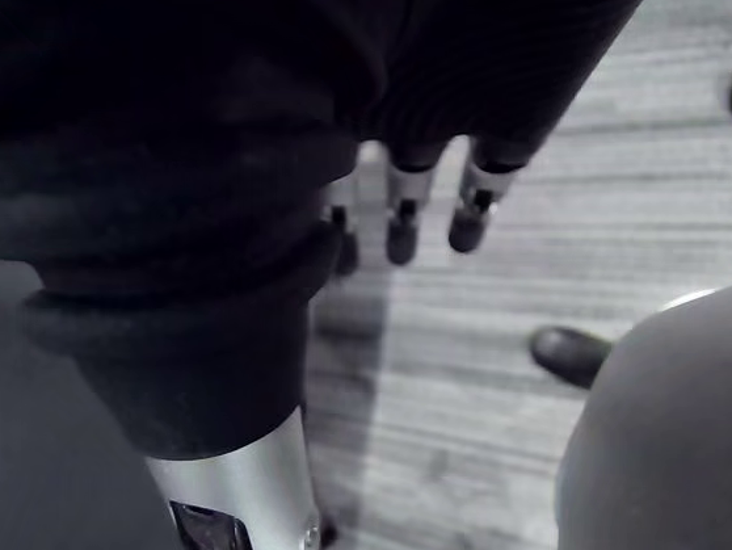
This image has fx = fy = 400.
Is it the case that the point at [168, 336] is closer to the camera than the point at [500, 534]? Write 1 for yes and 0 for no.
1

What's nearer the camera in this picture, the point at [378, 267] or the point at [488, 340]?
the point at [488, 340]

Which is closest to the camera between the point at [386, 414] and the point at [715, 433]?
the point at [715, 433]

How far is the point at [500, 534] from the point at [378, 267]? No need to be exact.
roughly 41 cm

